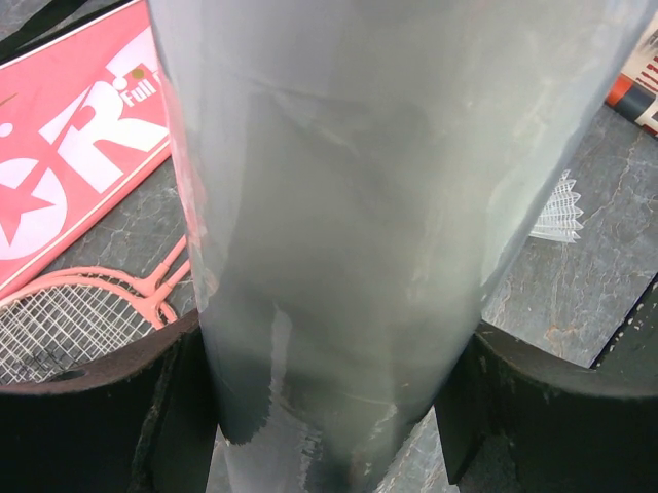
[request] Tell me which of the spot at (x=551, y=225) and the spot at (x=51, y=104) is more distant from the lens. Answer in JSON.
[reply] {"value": "spot at (x=51, y=104)"}
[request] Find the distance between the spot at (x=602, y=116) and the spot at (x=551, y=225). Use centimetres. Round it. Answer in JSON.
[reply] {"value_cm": 15}
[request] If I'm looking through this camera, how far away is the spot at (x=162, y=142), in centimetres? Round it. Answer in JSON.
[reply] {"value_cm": 37}
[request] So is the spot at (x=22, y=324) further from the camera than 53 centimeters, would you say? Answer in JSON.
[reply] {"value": false}
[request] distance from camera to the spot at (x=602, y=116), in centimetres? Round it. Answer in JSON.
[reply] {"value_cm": 38}
